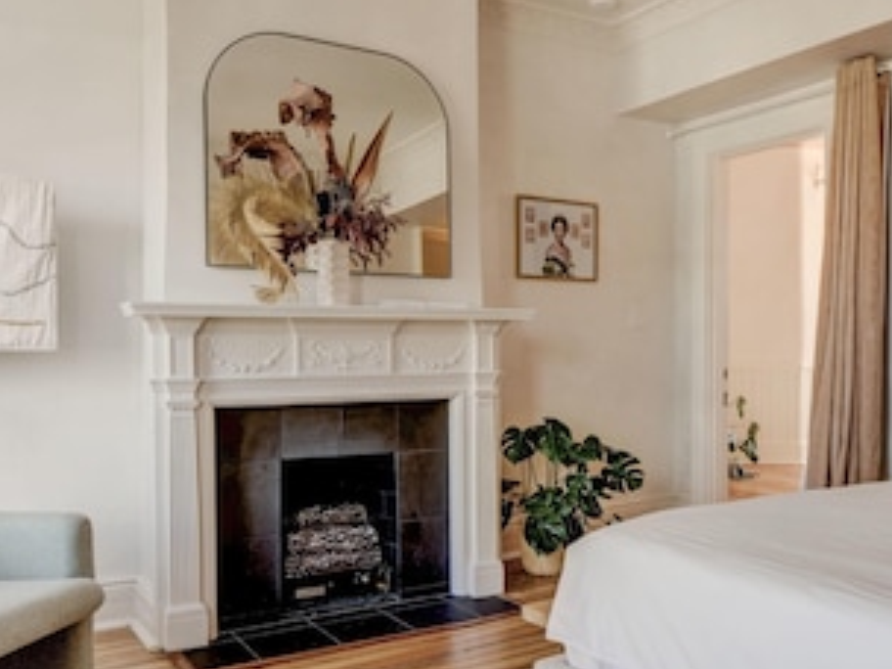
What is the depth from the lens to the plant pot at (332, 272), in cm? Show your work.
Edges: (329, 238), (335, 306)
Real span across the line of sight ≈ 29.8 cm
Apparent span = √((335 − 329)² + (306 − 238)²) = 68 px
Focal length ≈ 930 px
Depth = focal length × real span ÷ apparent span = 930 × 29.8 ÷ 68 = 407.6 cm
